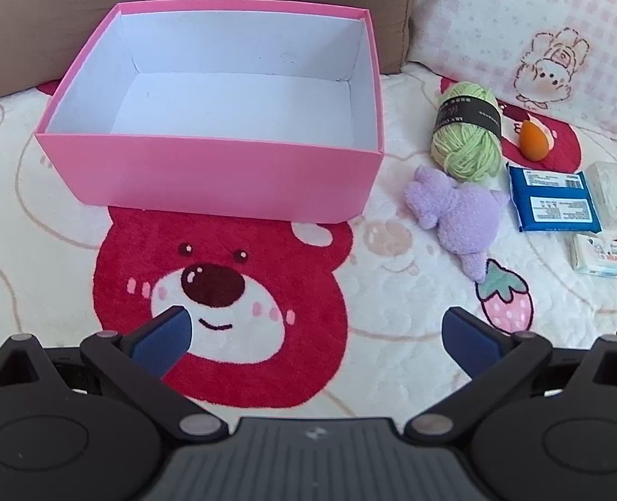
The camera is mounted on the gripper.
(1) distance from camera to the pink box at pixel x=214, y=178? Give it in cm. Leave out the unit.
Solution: 30.4
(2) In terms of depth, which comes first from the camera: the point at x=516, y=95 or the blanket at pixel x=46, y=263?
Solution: blanket at pixel x=46, y=263
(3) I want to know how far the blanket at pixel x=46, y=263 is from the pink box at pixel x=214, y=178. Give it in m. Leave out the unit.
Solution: 0.190
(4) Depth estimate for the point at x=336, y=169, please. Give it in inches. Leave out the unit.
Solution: 11.3
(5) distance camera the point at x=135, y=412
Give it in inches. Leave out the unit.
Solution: 2.5
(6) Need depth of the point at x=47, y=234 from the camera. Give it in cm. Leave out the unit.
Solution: 32.9
